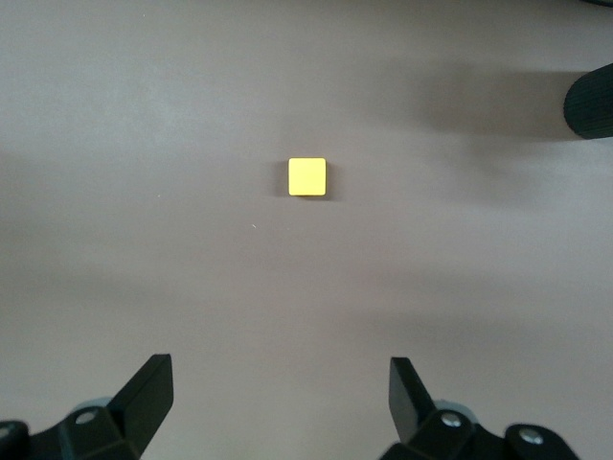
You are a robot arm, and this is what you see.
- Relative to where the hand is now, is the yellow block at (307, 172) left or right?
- Right.
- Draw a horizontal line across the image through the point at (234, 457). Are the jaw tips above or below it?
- Above.
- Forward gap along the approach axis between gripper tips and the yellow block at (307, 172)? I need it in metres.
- 0.355 m.
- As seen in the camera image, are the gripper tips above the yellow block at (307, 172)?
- No.
